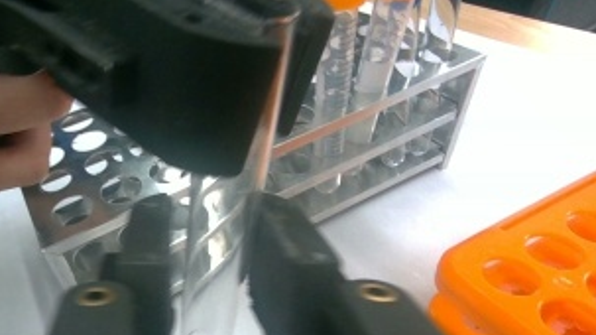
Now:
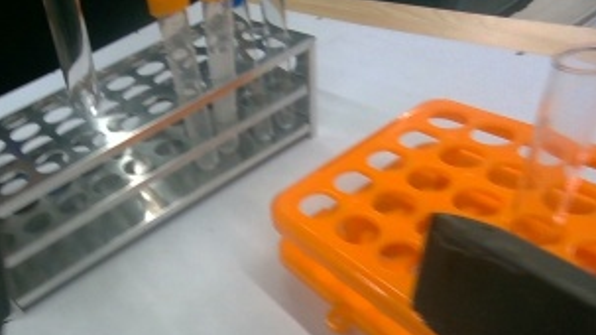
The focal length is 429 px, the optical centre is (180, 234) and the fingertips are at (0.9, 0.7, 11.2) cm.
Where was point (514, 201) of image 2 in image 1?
out of view
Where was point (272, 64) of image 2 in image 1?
[429, 84]
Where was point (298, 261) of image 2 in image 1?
[449, 321]
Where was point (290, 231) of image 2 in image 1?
[461, 295]
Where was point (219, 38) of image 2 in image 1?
[380, 45]
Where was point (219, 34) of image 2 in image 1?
[381, 41]
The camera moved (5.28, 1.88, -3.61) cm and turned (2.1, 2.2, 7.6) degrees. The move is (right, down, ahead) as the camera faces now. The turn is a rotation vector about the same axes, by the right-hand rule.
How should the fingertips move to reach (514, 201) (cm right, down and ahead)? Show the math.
Same point in image 1: out of view, so can't triangulate
Depth ≈ 16.5 cm
Right of the camera ≈ 13.0 cm
Down from the camera ≈ -1.3 cm
Offset = (right, down, depth) − fingertips = (13.0, -1.3, 16.5) − (0.9, 0.7, 11.2) = (12.1, -2.0, 5.3) cm
If I closed now, would that point be between the fingertips? no
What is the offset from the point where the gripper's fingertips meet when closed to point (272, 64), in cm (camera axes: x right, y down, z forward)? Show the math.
Same point in image 1: (429, 84)
Lens distortion: small
Without the rotation = (429, 84) rotated by (-2.1, -2.2, -7.6) degrees = (384, 75)
Shift in x = 384 − 272 = 112 px
Pixels from centre = 384 − 180 = 204 px
Depth = (focal length × move right − pixels from centre × move ahead) / shift = (429 × 5.28 − 204 × (-3.61)) / 112 = (2265.12 − (-736.44)) / 112 = 3001.56 / 112 = 26.8 cm
Right of the camera = (x − centre x) × depth / focal length = (272 − 180) × 26.8 / 429 = 5.7 cm
Down from the camera = (y − centre y) × depth / focal length = (64 − 234) × 26.8 / 429 = -10.6 cm
Offset = (right, down, depth) − fingertips = (5.7, -10.6, 26.8) − (0.9, 0.7, 11.2) = (4.8, -11.3, 15.6) cm
If I closed now, would that point be between the fingertips? no
